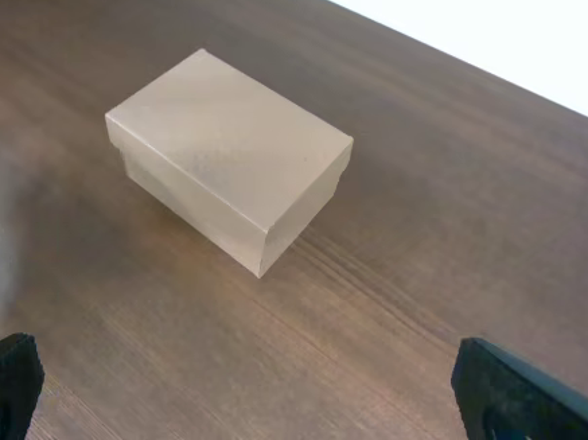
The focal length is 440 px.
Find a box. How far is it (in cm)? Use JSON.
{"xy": [240, 159], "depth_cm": 39.1}
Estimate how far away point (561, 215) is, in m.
0.498
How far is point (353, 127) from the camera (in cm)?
56.0
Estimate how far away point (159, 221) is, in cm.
47.0
